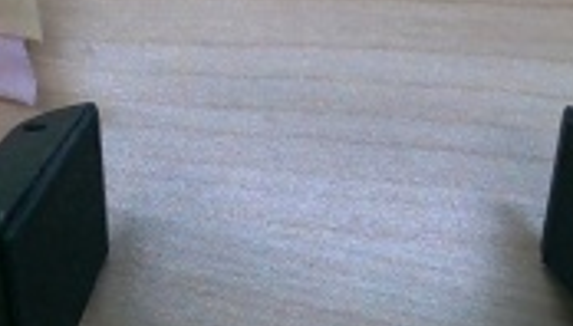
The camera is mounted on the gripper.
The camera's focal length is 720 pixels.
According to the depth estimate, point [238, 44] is 12.1cm from the camera.
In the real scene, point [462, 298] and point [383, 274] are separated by 1.1cm, point to point.
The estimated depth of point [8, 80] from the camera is 10.9cm.
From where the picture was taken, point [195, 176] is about 11.0cm away.
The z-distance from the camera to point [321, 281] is 10.3cm.
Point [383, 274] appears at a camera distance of 10.4cm.
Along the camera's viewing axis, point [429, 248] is 10.6cm out.
